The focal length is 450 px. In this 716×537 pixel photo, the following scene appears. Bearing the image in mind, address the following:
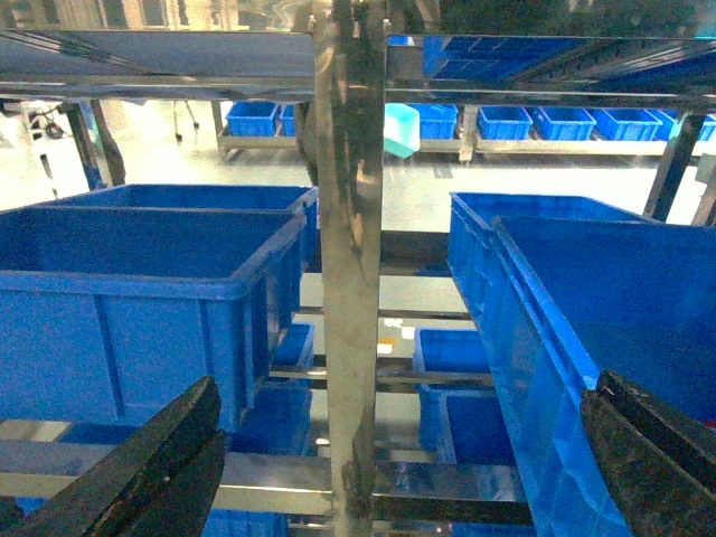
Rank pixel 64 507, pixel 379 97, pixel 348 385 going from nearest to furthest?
pixel 64 507 < pixel 379 97 < pixel 348 385

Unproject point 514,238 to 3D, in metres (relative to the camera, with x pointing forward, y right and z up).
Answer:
(0.647, 0.209, 0.060)

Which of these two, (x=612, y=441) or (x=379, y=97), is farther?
(x=379, y=97)

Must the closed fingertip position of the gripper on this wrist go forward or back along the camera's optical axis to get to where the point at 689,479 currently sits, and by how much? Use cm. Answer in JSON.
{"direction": "back", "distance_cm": 2.7}

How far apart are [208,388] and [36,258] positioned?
861mm

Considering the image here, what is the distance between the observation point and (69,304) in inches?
16.66

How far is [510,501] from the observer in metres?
0.41

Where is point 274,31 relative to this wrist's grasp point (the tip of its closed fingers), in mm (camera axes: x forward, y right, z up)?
(125, -55, 148)

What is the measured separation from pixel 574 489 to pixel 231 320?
31.2 cm

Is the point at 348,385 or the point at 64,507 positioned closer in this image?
the point at 64,507

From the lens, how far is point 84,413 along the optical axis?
470 millimetres

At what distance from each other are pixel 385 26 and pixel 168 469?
219mm

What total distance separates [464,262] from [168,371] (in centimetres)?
50.2

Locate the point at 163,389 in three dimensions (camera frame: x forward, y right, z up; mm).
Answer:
(453, -205, -109)

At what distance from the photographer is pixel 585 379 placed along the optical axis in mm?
292

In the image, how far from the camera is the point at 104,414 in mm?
468

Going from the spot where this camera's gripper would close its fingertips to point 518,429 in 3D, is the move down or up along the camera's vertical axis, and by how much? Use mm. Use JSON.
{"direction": "down", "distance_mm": 117}

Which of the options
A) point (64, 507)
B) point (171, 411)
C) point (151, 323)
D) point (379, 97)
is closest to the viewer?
point (64, 507)

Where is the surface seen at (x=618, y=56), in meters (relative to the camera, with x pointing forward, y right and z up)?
(0.348, 0.194, 0.175)

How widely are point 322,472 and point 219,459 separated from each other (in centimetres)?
36.3

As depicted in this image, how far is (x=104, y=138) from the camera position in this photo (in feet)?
3.36

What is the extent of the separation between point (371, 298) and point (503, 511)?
0.27 metres

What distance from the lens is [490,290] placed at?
591 mm

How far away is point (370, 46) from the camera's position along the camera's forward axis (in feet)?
0.74

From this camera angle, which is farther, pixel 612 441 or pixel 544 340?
pixel 544 340

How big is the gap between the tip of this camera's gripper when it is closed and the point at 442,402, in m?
0.86

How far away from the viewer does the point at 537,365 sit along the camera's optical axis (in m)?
0.38
